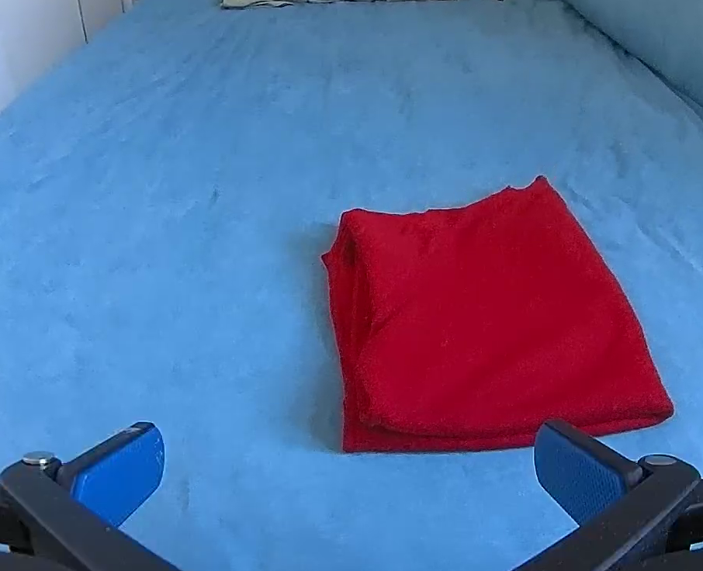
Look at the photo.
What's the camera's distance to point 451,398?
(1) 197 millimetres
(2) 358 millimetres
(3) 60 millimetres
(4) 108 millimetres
(2)
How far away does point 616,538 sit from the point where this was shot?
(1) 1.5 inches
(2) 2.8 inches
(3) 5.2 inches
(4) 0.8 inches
(2)
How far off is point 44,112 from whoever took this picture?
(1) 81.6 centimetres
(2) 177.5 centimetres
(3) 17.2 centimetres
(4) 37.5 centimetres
(1)
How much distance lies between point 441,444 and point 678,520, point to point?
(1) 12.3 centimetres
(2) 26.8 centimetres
(2)
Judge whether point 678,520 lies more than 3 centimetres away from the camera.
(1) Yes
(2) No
(1)
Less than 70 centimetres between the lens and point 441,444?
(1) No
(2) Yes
(2)
